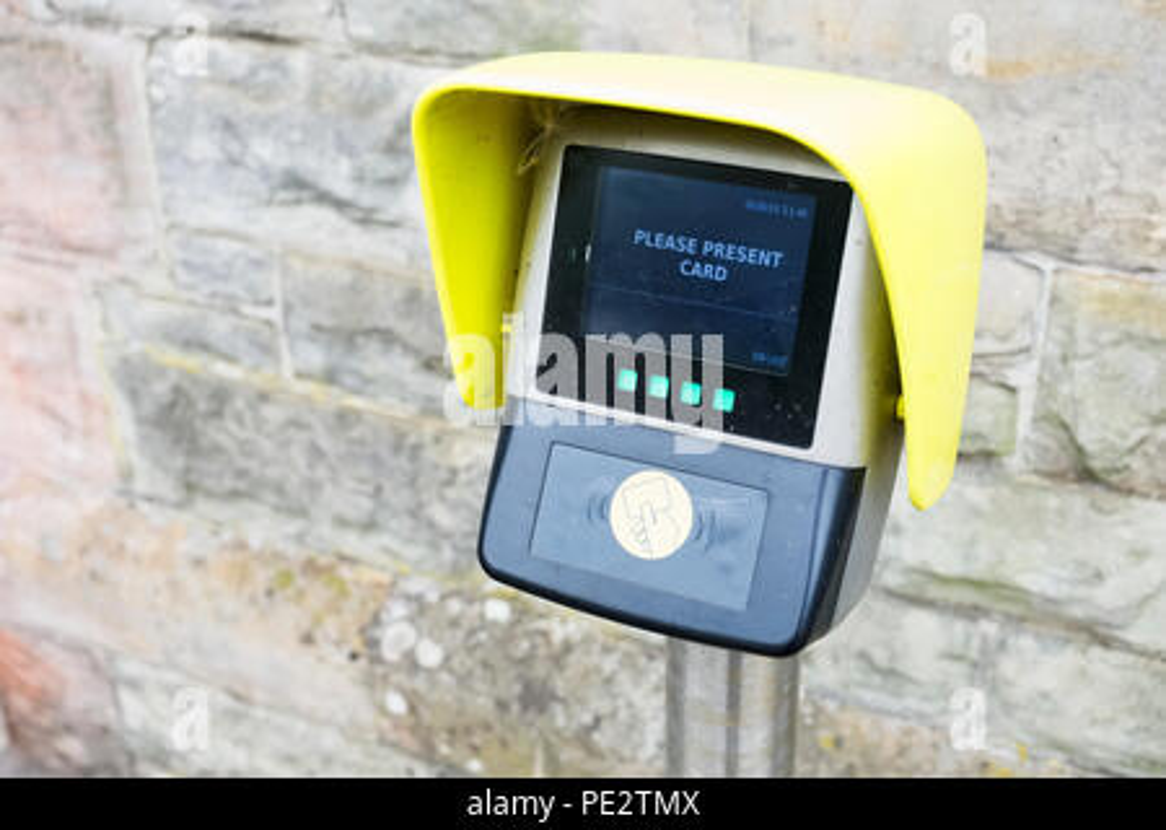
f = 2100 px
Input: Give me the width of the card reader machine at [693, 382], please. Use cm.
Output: For the card reader machine at [693, 382], the width is 16 cm.
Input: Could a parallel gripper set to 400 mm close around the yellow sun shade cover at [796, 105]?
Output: yes
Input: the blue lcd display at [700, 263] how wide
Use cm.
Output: The estimated width of the blue lcd display at [700, 263] is 9 cm.
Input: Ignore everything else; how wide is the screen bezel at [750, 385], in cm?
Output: The width of the screen bezel at [750, 385] is 12 cm.
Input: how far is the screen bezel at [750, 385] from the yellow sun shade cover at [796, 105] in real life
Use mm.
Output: The screen bezel at [750, 385] lies at a distance from the yellow sun shade cover at [796, 105] of about 122 mm.
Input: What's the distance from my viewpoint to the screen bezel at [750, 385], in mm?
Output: In camera coordinates, the screen bezel at [750, 385] has a depth of 855 mm.
